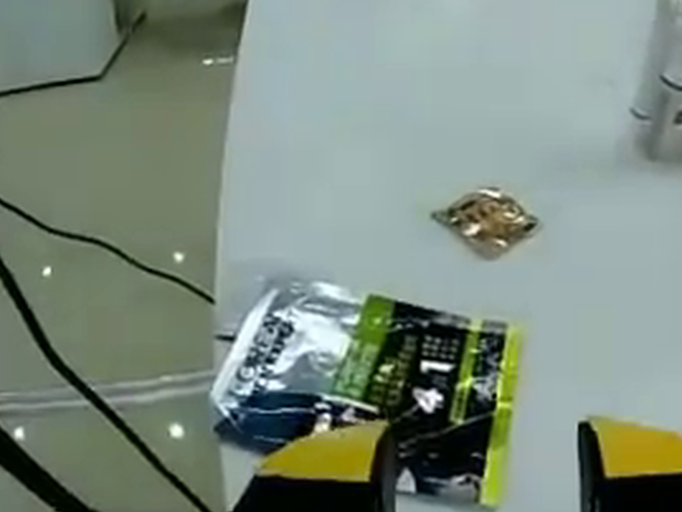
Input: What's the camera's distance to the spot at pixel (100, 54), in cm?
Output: 232.4 centimetres
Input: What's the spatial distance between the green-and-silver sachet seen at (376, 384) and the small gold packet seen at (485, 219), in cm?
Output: 16.5 centimetres
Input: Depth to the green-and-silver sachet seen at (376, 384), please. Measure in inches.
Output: 11.2 inches
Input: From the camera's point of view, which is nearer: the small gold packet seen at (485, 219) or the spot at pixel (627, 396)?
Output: the spot at pixel (627, 396)
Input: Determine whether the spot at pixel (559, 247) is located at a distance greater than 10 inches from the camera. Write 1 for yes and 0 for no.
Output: 1
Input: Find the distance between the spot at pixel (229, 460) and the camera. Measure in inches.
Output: 10.1 inches
